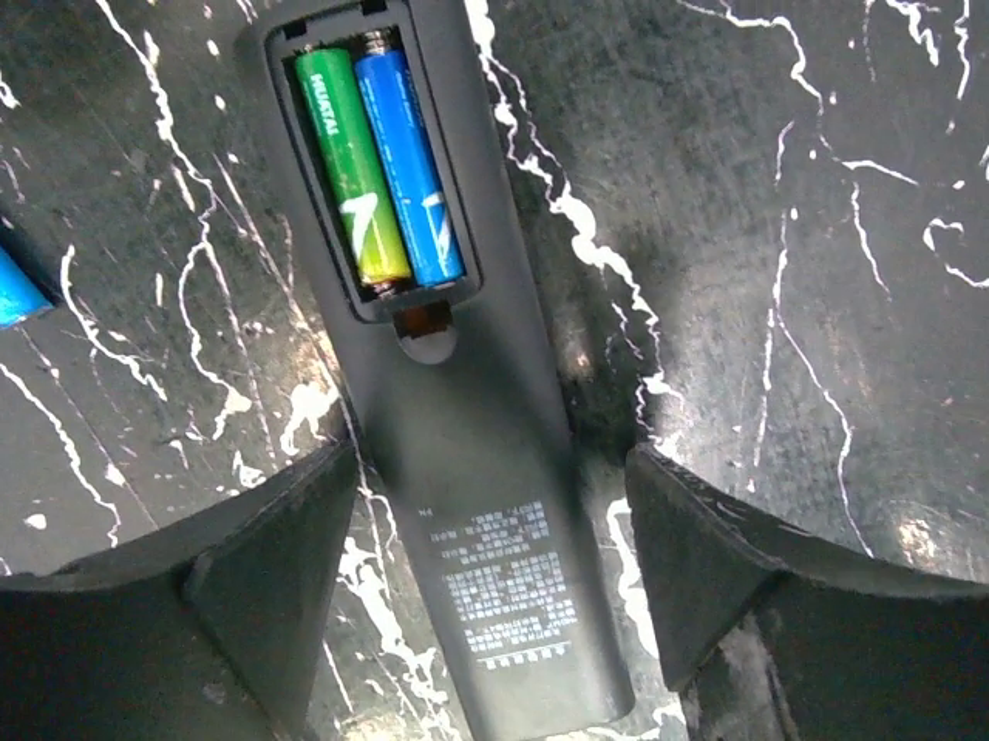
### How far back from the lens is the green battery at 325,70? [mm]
The depth is 108 millimeters.

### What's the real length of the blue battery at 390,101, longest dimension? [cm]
Maybe 5 centimeters.

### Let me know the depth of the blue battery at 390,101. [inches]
About 4 inches.

